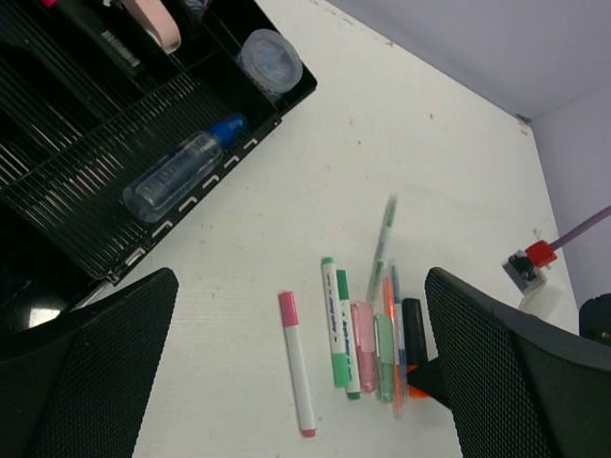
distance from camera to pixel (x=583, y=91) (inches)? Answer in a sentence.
I'd estimate 32.1 in.

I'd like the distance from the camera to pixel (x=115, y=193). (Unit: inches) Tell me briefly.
Estimated at 12.2 in.

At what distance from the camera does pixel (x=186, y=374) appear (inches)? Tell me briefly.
Looks like 12.1 in.

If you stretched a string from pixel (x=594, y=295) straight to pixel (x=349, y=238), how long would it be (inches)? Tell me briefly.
approx 23.4 in

